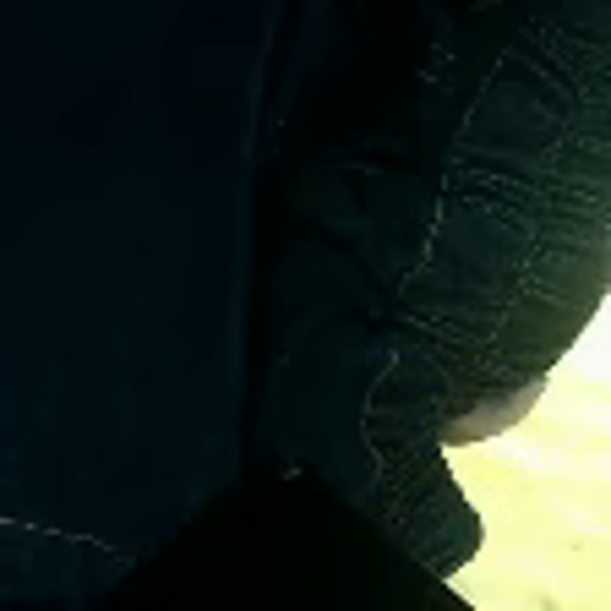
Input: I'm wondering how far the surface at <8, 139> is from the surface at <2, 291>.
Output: 1.5 inches
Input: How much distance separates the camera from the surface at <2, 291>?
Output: 12.5 inches
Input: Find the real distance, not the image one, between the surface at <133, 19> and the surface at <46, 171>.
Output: 1.7 inches
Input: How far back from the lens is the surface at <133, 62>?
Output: 12.4 inches
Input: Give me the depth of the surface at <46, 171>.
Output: 12.4 inches
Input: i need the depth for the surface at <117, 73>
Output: 12.4 inches
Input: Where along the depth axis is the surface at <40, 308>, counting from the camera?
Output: 12.5 inches
